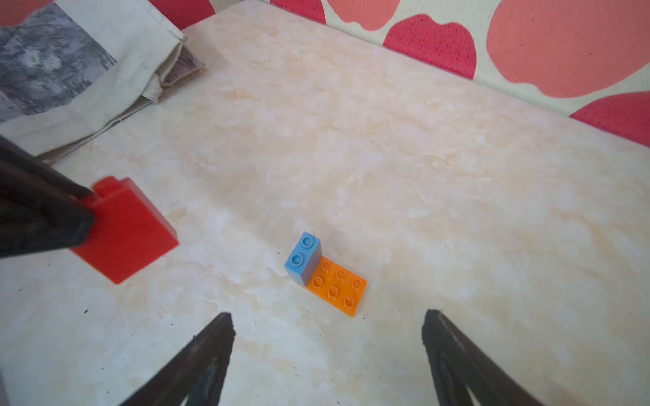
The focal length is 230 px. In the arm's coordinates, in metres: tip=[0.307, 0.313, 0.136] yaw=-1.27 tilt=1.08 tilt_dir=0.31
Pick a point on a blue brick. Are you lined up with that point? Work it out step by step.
Blue brick: pixel (305, 255)
Going straight down, the gripper lands at: (329, 347)
Offset right in the picture: about -0.019 m
Offset up in the picture: about 0.057 m
Picture right, in the arm's axes = (cos(yaw), sin(yaw)) = (cos(-1.27), sin(-1.27)) = (0.296, -0.955)
Picture up, in the arm's axes = (-sin(yaw), cos(yaw)) = (0.955, 0.296)
Move = offset right * picture right + offset up * picture up = -0.019 * (0.296, -0.955) + 0.057 * (0.955, 0.296) = (0.049, 0.035) m
Target = tip + move = (0.307, 0.313) + (0.049, 0.035) = (0.356, 0.348) m
Distance to move = sqrt(0.049^2 + 0.035^2) = 0.060 m
Lined up (within 0.02 m)? 0.060 >= 0.02, so no
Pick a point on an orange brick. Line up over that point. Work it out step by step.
Orange brick: pixel (339, 286)
Going straight down, the gripper lands at: (329, 347)
Offset right in the picture: about 0.010 m
Offset up in the picture: about 0.045 m
Picture right, in the arm's axes = (cos(yaw), sin(yaw)) = (cos(-1.27), sin(-1.27)) = (0.296, -0.955)
Picture up, in the arm's axes = (-sin(yaw), cos(yaw)) = (0.955, 0.296)
Move = offset right * picture right + offset up * picture up = 0.010 * (0.296, -0.955) + 0.045 * (0.955, 0.296) = (0.046, 0.004) m
Target = tip + move = (0.307, 0.313) + (0.046, 0.004) = (0.353, 0.317) m
Distance to move = sqrt(0.046^2 + 0.004^2) = 0.046 m
Lined up already (within 0.02 m)? 0.046 >= 0.02, so no
